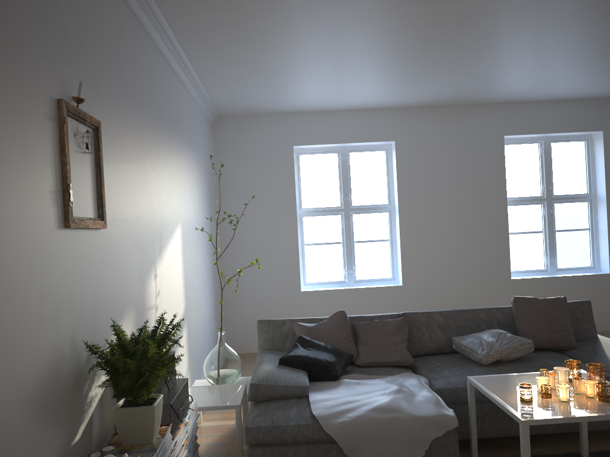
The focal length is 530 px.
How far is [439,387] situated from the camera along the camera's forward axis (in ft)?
10.4

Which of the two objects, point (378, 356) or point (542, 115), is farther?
point (542, 115)

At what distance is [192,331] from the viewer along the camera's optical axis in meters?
4.24

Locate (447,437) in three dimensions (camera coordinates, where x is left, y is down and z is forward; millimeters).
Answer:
(-722, 1018, 2683)

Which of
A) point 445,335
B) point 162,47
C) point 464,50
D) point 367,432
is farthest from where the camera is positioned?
point 464,50

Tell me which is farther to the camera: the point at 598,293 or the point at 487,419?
the point at 598,293

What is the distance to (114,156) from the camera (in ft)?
8.29

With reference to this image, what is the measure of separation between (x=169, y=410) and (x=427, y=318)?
224 centimetres

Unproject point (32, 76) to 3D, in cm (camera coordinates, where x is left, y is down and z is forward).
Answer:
(89, -52, 173)

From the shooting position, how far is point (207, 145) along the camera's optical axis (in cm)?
566

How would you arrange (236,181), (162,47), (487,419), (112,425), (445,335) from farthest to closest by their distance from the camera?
1. (236,181)
2. (445,335)
3. (162,47)
4. (487,419)
5. (112,425)

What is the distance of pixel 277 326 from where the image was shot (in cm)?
393

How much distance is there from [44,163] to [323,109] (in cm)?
463

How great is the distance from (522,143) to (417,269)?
2.06 meters

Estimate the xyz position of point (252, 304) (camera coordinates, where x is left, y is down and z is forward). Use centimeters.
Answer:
(61, 79, 620)

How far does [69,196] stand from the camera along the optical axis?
1918 mm

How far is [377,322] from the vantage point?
3887 millimetres

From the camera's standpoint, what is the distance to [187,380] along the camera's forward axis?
8.88ft

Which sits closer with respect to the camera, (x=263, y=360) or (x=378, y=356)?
(x=263, y=360)

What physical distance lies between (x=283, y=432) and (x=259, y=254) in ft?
12.0

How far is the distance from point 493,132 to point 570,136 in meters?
1.07

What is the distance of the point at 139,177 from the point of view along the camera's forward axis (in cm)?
293

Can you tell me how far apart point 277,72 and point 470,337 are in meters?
2.70
